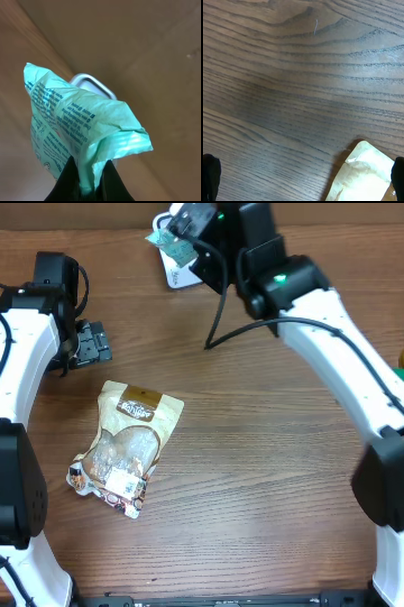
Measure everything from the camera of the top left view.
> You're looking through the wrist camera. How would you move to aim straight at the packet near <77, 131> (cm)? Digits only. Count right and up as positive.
(-0.8, 2.0)
